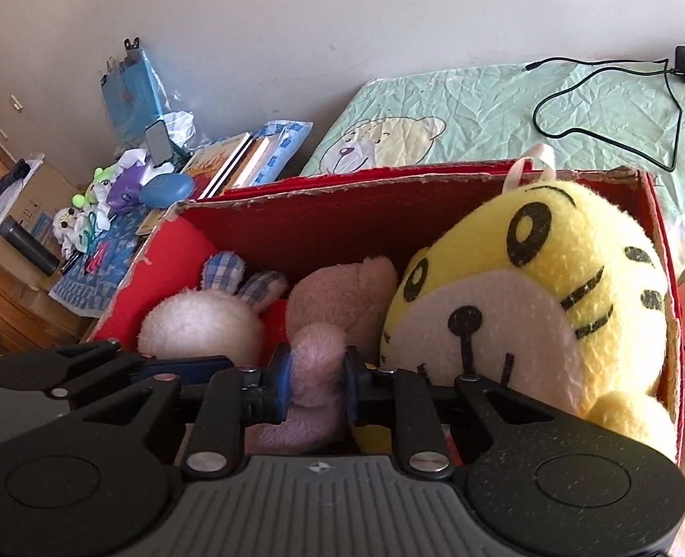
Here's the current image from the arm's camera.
Next, the distance between pixel (x=491, y=212) and pixel (x=589, y=404). Use millimeters.
Answer: 69 mm.
Given pixel (x=401, y=42) and pixel (x=491, y=212), return the one farther from the camera.
Answer: Pixel (x=401, y=42).
I wonder if pixel (x=493, y=172) is further away from the camera than pixel (x=225, y=9).
Answer: No.
Let me know the depth of pixel (x=112, y=200). Use millimeters.
Answer: 726 mm.
